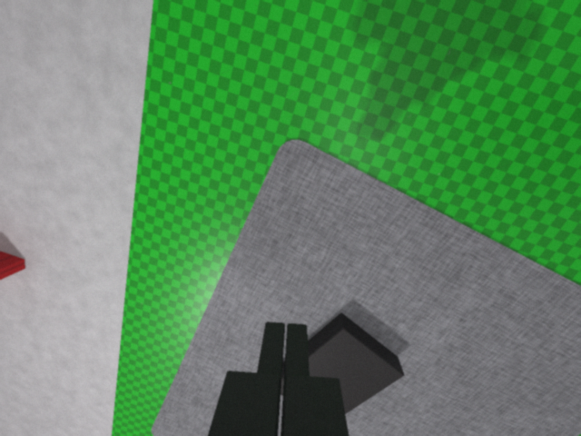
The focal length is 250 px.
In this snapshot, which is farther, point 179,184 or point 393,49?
point 179,184

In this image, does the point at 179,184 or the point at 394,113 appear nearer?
the point at 394,113

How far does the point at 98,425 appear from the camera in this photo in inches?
55.42

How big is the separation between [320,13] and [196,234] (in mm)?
209

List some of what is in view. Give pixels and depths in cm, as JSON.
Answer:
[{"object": "box", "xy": [351, 361], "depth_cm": 24.0}]

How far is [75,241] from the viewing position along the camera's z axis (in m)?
1.015

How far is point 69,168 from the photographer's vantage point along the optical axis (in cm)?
91.3

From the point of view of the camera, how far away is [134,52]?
0.763 metres

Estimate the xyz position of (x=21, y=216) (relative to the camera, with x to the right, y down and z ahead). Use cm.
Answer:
(-109.8, -0.6, 100.5)

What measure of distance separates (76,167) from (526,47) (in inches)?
47.49

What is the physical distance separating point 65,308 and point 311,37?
60.29 inches

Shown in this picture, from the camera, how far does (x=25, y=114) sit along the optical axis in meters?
0.865

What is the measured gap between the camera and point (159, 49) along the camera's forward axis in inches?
7.62

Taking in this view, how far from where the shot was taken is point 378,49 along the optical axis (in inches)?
7.01

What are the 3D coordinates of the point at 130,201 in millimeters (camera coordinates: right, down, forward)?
(-604, -63, 929)

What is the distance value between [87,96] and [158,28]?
35.19 inches

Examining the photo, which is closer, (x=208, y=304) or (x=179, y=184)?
(x=179, y=184)

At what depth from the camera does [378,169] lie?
0.204 meters
